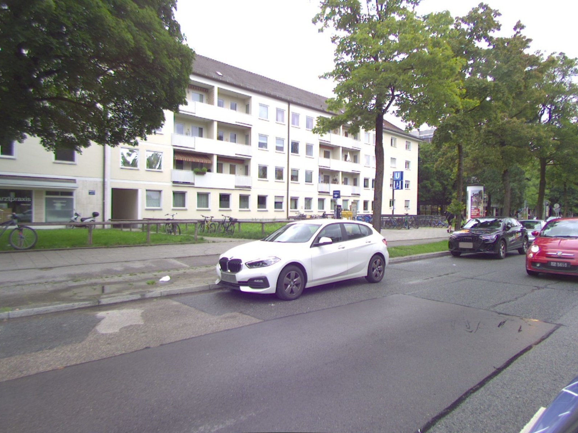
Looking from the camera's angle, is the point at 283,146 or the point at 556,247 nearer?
the point at 556,247

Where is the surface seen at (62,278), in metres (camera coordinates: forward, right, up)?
(7.57, -4.81, -1.26)

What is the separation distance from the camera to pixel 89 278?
7.69 metres

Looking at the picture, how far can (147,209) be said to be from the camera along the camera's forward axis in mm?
27908

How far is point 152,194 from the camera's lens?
93.3 feet

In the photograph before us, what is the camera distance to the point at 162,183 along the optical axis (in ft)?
94.1

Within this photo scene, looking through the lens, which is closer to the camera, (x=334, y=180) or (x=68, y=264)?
(x=68, y=264)

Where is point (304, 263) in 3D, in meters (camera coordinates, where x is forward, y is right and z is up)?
(6.74, 0.28, -0.84)

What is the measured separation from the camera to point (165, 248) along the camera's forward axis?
40.1ft

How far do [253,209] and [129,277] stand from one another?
26.9 meters

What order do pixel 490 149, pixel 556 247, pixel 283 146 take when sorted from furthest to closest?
pixel 283 146 > pixel 490 149 > pixel 556 247

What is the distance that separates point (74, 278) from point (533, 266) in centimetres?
1087

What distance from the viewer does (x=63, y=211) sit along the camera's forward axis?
24.1 meters

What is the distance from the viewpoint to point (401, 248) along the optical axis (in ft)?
48.9

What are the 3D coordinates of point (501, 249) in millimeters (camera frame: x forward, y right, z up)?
(13005, 7654, -1126)

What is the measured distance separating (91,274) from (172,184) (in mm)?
22126

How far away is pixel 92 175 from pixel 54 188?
2.52 meters

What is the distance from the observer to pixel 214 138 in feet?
104

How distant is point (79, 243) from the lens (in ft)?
38.8

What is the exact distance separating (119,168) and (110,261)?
63.2 ft

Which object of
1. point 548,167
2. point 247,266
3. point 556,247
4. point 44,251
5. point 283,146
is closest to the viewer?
point 247,266

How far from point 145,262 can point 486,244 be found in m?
11.5

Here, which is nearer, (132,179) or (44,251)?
(44,251)
